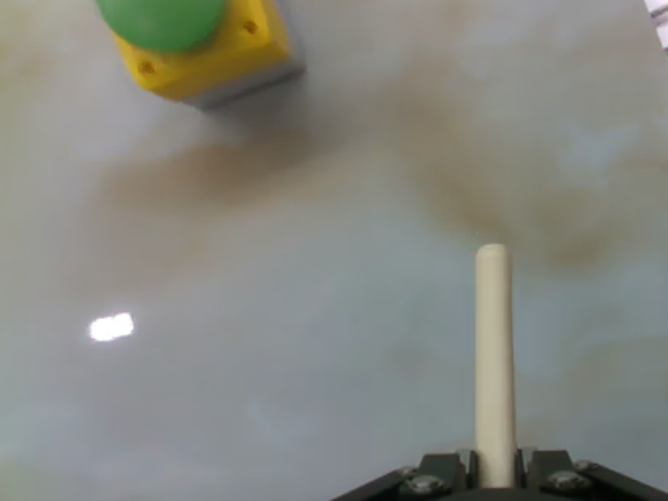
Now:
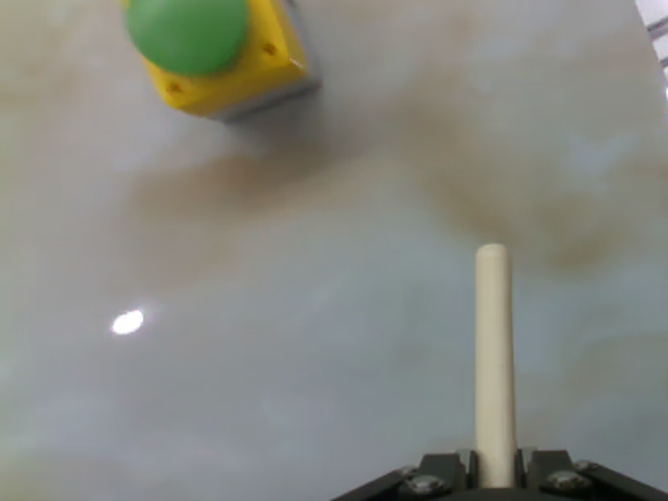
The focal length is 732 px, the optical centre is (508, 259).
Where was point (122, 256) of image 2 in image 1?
hidden
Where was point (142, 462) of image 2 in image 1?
[101, 234]
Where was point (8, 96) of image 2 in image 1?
out of view
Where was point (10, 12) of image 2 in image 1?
out of view
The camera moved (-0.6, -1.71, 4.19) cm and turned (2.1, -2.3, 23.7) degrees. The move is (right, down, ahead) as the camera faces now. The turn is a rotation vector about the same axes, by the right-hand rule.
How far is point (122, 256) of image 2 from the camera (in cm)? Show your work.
Match in image 1: hidden, so can't triangulate
Depth ≈ 42.0 cm
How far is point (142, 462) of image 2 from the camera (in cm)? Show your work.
Match in image 1: (101, 234)
Lens distortion: small
Corrected for the turn = (101, 234) rotated by (-2.1, 2.3, -23.7) degrees = (166, 417)
Disparity in y = 417 − 462 = -45 px
Pixels from centre = 417 − 259 = 158 px
Depth = (focal length × move down − pixels from centre × move ahead) ÷ disparity = (732 × (-1.71) − 158 × 4.19) ÷ (-45) = (-1251.72 − 662.02) ÷ (-45) = -1913.74 ÷ (-45) = 42.5 cm
